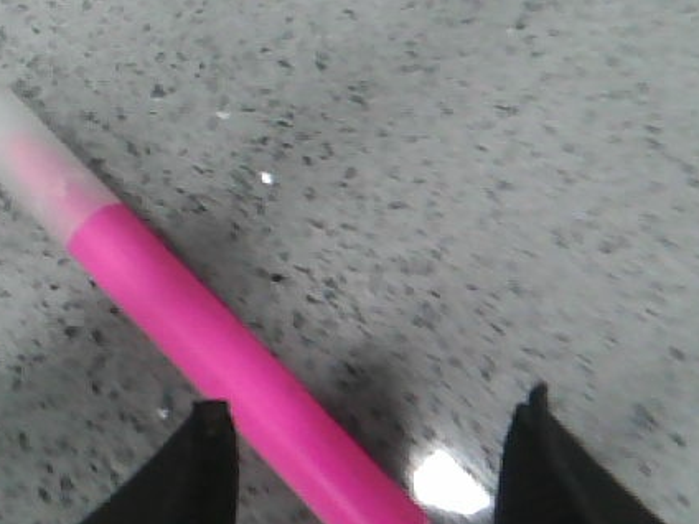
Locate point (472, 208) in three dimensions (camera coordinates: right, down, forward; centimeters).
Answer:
(2.8, -1.2, 18.6)

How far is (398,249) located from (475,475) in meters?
0.051

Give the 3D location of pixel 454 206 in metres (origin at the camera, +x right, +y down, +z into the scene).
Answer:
(0.024, -0.013, 0.185)

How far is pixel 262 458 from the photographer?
165 millimetres

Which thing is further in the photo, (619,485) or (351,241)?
(351,241)

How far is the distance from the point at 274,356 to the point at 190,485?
0.088m

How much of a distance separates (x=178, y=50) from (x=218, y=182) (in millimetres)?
32

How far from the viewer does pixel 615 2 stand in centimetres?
19.7

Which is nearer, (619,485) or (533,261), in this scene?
(619,485)

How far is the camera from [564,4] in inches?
7.73

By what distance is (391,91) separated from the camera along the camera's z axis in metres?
0.189

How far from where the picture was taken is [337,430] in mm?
165

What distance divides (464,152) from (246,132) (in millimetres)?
50

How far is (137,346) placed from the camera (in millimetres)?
175

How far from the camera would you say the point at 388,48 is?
7.50 inches

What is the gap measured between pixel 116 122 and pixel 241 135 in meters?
0.028

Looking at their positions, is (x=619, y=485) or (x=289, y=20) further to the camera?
(x=289, y=20)

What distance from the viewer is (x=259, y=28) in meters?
0.189

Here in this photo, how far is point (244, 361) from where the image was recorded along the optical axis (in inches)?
6.47

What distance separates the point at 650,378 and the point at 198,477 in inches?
4.88

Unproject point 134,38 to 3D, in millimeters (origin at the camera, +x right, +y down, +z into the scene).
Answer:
(-49, -51, 186)
